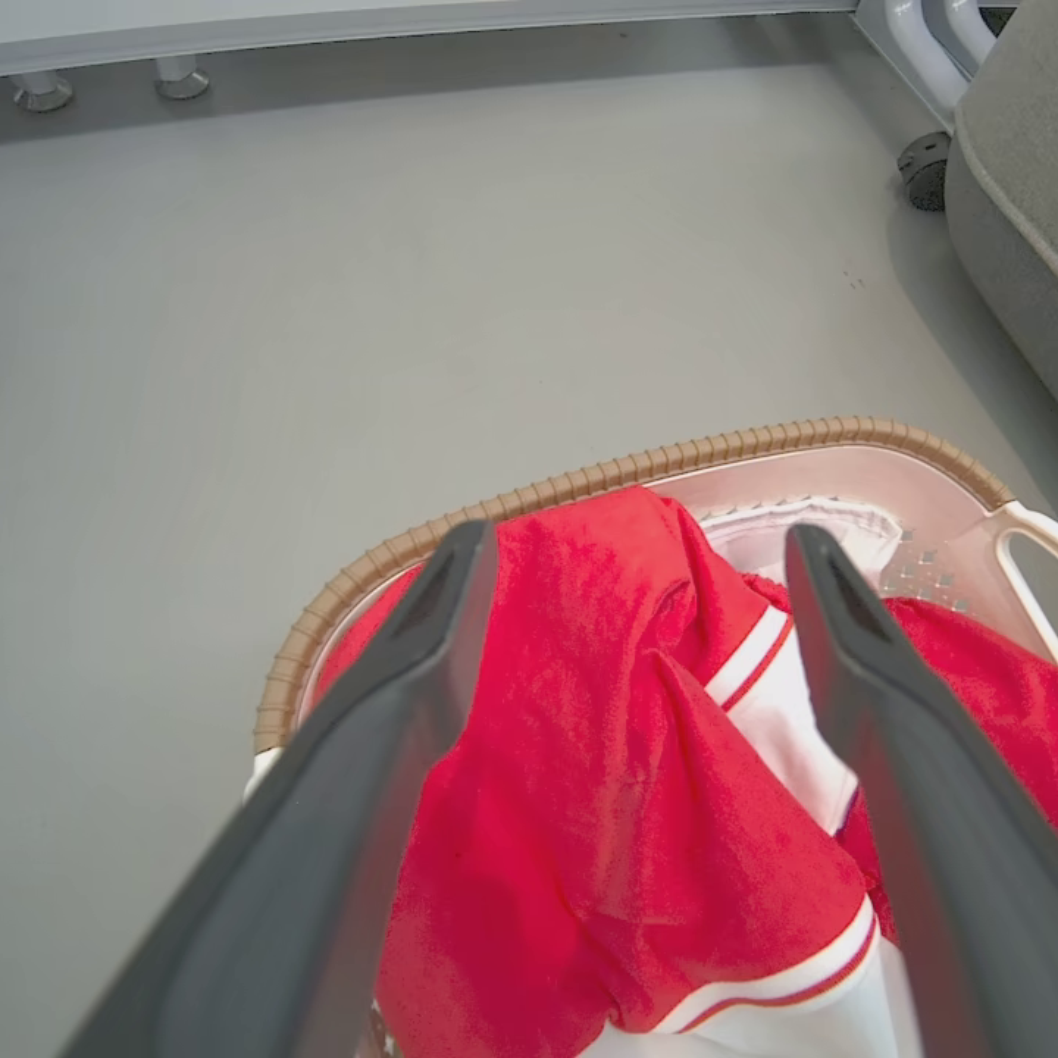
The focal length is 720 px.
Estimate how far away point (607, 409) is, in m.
0.456
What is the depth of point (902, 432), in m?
0.295
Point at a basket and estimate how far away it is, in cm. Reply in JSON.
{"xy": [864, 460], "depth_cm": 30.8}
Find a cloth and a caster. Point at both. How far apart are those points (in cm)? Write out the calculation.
Cloth: pixel (642, 898), depth ≈ 22.7 cm
Caster: pixel (923, 159), depth ≈ 58.3 cm
Gap across the image ≈ 47.6 cm
Depth gap = 58.3 − 22.7 = 35.6 cm
Distance = √(gap across the image² + depth gap²) = √(47.6² + 35.6²) = 59.4 cm
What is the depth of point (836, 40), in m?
0.687
